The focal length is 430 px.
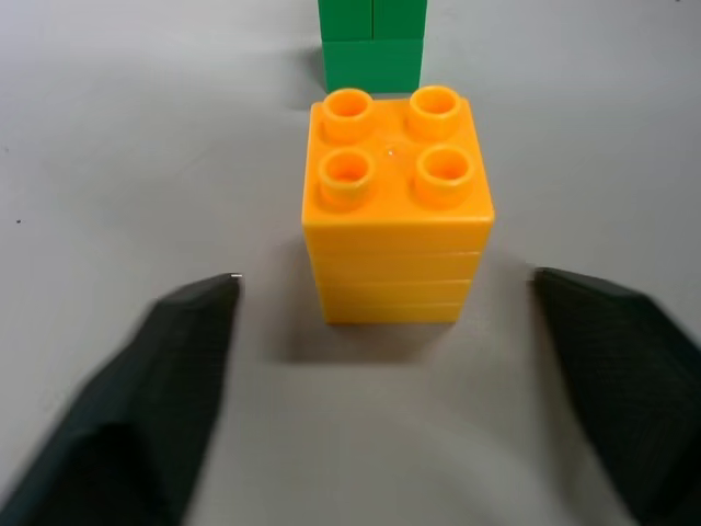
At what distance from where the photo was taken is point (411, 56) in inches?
5.06

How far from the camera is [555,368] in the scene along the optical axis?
90 mm

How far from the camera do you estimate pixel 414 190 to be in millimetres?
74

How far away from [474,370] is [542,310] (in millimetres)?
22

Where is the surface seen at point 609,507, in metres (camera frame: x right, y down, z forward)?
(0.046, 0.044, 0.075)

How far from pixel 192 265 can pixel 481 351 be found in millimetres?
72

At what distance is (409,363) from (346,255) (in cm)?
3.1

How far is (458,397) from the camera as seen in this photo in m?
0.088

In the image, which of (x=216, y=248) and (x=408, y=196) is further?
(x=216, y=248)

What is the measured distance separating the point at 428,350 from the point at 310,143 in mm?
50

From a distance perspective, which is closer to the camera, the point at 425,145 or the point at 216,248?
the point at 425,145

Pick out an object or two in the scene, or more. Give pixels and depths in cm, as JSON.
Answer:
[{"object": "orange-yellow cube", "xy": [394, 230], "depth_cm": 7.2}]

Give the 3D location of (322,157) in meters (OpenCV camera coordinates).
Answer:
(-0.005, -0.019, 0.080)

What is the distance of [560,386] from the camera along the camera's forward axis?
0.088 m

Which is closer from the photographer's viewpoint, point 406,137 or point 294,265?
point 406,137

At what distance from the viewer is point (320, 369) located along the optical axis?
92mm

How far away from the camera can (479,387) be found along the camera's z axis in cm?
8.9

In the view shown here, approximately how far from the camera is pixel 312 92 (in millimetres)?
145
